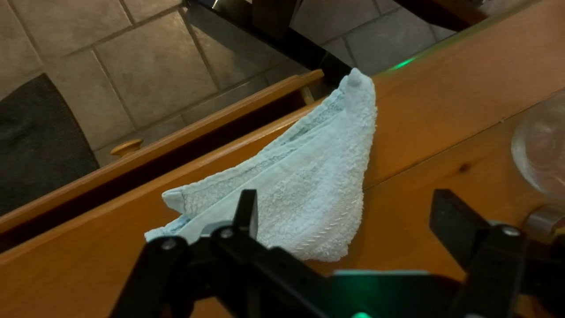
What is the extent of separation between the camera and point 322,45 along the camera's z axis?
1151mm

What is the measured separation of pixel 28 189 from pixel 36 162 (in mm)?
100

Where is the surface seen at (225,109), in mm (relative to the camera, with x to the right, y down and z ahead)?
(-77, -67, 420)

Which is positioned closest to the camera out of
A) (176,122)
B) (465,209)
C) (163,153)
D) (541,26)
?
(465,209)

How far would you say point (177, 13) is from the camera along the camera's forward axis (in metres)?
1.165

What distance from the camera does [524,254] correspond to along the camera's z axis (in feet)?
0.324

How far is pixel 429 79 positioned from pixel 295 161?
148 millimetres

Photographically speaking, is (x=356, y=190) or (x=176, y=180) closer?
(x=356, y=190)

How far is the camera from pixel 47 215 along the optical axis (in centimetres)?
40.5

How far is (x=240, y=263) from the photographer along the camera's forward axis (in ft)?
0.317

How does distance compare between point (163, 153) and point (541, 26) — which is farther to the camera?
point (163, 153)

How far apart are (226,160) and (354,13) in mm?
1053

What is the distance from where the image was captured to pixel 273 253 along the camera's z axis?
0.097 metres

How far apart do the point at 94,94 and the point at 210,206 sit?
44.69 inches

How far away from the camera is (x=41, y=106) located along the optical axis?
45.44 inches

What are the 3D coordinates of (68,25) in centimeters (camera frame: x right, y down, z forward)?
(-76.5, -48.2, 114.5)

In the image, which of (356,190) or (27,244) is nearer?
(356,190)

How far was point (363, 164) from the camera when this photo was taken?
0.798ft

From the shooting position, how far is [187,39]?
1173 millimetres

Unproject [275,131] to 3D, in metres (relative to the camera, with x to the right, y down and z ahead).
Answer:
(-0.008, -0.027, 0.286)

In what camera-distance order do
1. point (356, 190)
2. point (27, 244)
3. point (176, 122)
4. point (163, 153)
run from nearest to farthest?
point (356, 190) < point (27, 244) < point (163, 153) < point (176, 122)

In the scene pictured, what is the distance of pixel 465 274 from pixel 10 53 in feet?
4.882

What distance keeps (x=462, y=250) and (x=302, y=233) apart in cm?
12.3
